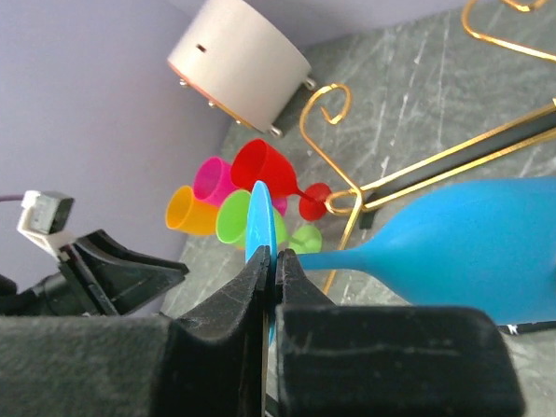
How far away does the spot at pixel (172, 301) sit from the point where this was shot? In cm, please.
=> 89cm.
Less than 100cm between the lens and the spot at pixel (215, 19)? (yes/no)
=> Yes.
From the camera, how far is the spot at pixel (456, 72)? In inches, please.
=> Maybe 22in.
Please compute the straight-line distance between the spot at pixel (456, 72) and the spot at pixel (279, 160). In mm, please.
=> They're about 309mm apart.
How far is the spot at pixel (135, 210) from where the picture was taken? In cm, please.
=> I'd say 88cm.
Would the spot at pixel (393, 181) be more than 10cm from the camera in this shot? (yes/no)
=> Yes.
